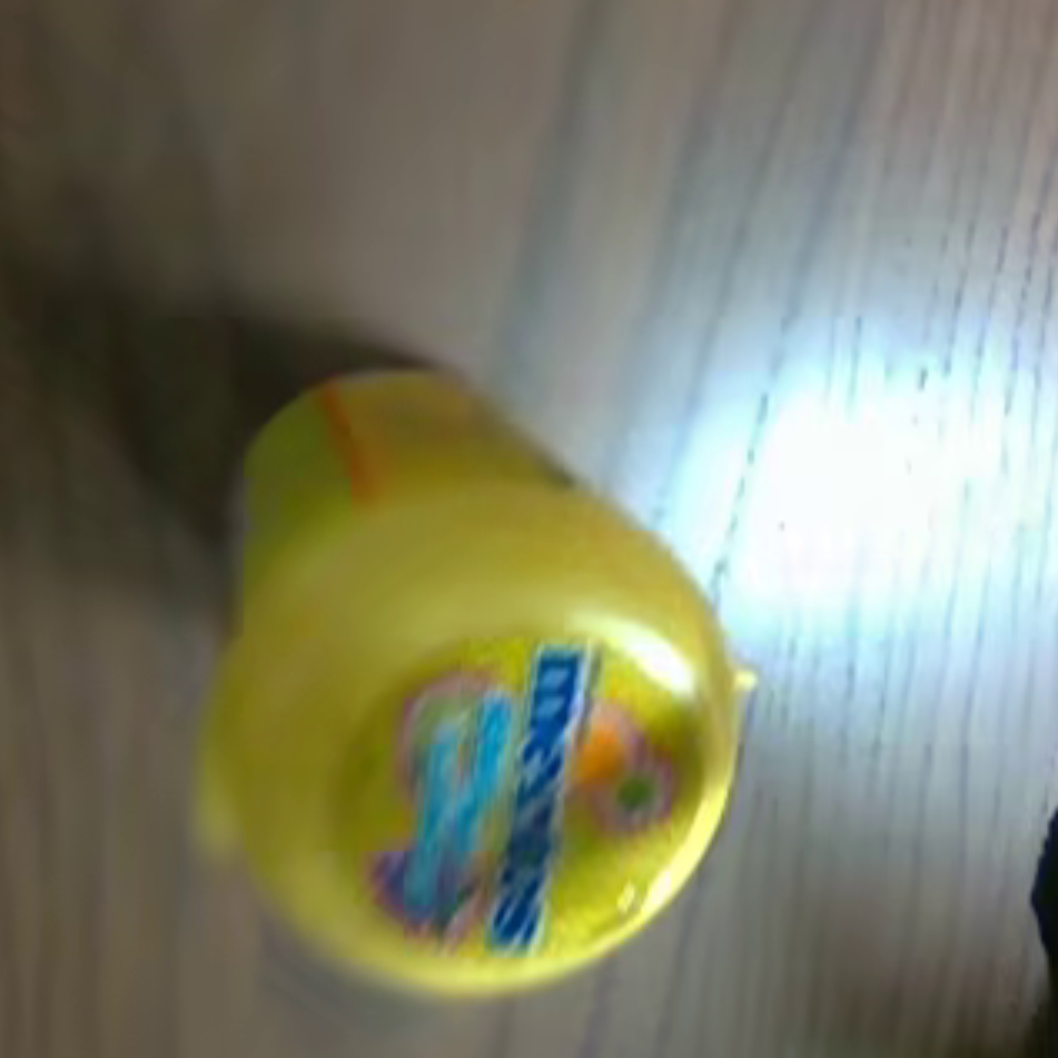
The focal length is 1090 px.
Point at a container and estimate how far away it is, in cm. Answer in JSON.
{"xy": [468, 759], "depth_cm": 10.3}
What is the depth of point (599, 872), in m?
0.110
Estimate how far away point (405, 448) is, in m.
0.133
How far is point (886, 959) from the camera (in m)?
0.246
